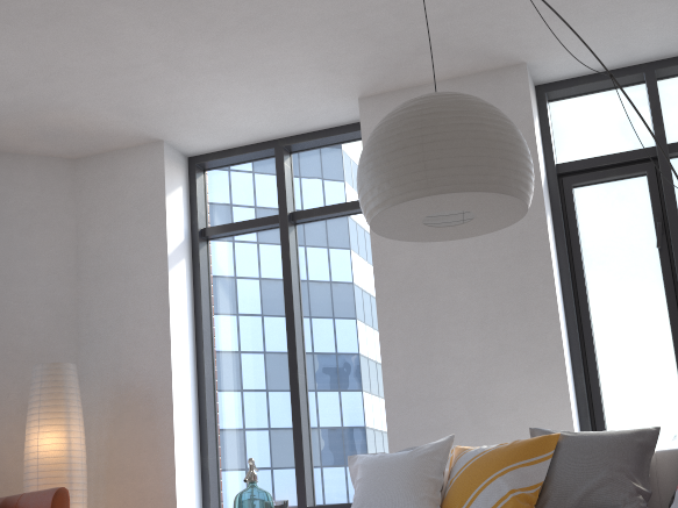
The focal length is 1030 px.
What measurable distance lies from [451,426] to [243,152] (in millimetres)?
2342

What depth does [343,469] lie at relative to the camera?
20.2ft

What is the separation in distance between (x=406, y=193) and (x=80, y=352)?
3690 mm

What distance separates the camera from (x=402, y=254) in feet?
19.3

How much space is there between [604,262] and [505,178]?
2.87 meters

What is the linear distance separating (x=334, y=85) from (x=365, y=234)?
993 millimetres

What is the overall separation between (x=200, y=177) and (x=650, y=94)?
9.46ft

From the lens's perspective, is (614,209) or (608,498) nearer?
(608,498)

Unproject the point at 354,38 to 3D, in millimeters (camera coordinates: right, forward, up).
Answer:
(78, 5478, 1132)

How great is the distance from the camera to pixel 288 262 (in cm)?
646

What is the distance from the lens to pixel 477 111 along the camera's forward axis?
3344 millimetres

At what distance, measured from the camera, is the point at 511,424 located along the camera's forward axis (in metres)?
5.45

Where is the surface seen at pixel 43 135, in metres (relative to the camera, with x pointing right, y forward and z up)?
(-1.82, 6.35, 0.73)

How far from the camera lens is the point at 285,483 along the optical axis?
20.5ft

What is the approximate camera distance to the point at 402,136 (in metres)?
3.32

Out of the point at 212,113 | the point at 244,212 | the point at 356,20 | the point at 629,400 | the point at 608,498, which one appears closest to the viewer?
the point at 608,498

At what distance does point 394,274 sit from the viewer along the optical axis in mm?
5853

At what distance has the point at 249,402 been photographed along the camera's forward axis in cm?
645

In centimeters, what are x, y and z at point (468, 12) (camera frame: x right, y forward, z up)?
(65, 530, 123)

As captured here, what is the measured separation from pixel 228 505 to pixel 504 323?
6.90 ft

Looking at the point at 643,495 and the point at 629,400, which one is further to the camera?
the point at 629,400

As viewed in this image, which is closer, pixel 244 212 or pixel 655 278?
pixel 655 278

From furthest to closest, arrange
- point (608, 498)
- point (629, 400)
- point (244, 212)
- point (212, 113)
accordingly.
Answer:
point (244, 212), point (212, 113), point (629, 400), point (608, 498)
